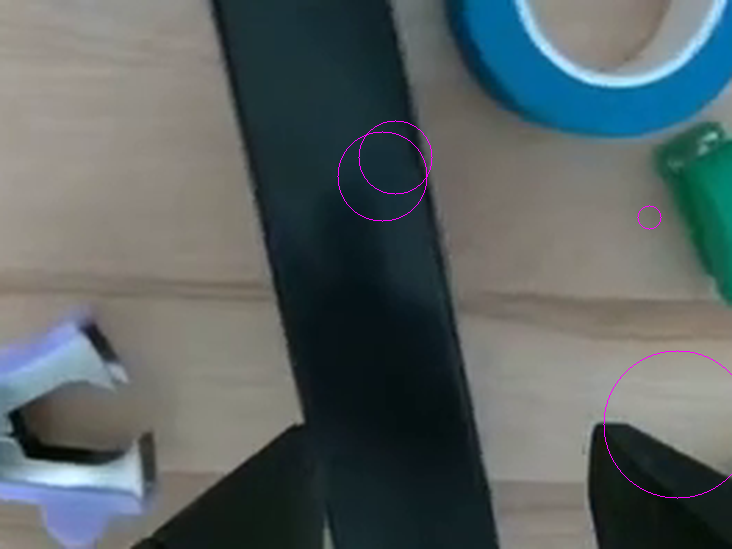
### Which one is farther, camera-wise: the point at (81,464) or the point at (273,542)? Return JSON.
{"answer": "point at (81,464)"}

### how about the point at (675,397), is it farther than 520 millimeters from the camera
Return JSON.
{"answer": false}

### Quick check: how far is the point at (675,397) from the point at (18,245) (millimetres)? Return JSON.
{"answer_mm": 159}

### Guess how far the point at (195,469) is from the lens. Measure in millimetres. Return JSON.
{"answer_mm": 216}

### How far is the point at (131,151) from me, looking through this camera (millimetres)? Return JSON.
{"answer_mm": 198}

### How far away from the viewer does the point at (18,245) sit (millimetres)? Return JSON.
{"answer_mm": 201}

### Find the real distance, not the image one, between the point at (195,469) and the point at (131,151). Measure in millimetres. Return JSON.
{"answer_mm": 77}

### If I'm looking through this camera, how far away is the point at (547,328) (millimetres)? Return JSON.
{"answer_mm": 212}

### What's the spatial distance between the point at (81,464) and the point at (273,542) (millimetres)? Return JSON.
{"answer_mm": 136}

